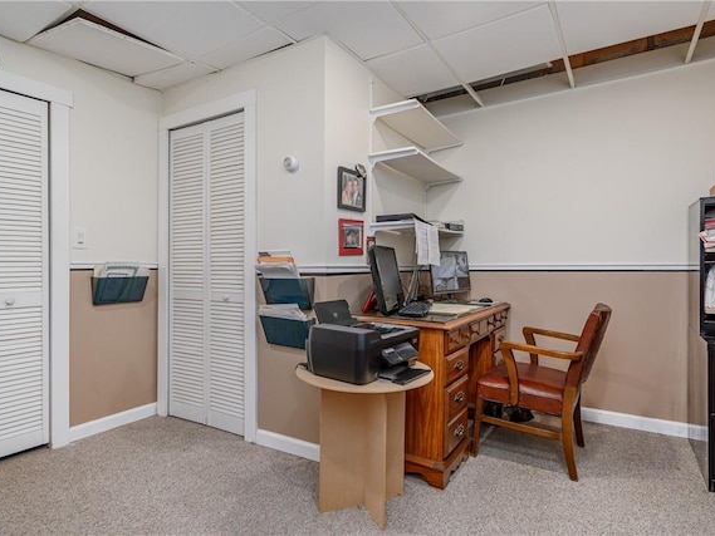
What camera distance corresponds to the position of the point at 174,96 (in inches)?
123

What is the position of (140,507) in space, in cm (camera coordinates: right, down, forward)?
(-105, 116, 198)

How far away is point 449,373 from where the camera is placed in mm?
2266

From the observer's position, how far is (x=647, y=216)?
9.61 ft

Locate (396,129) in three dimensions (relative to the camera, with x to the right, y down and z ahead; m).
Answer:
(0.31, -1.09, 3.29)

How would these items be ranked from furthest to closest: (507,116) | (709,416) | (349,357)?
(507,116), (709,416), (349,357)

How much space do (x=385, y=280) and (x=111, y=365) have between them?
2035 mm

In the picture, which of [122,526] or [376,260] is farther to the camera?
[376,260]

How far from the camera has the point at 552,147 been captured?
3.24 metres

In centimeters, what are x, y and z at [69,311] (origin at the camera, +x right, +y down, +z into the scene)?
(-188, 29, 266)

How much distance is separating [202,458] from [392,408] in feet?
4.16

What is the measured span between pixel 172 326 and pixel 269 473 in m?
1.43

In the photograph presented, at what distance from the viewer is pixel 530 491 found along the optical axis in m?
2.18

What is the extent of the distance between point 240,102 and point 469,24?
151cm

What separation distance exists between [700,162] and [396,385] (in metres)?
2.64

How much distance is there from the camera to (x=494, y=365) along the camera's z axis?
3.10 meters

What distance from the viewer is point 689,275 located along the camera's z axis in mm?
2792

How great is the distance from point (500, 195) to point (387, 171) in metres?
0.98

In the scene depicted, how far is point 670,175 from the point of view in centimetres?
288

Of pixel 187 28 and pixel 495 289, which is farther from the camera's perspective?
pixel 495 289

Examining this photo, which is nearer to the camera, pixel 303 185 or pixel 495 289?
pixel 303 185

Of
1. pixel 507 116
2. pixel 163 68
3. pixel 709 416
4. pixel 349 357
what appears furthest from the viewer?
pixel 507 116

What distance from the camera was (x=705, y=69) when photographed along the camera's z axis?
280cm
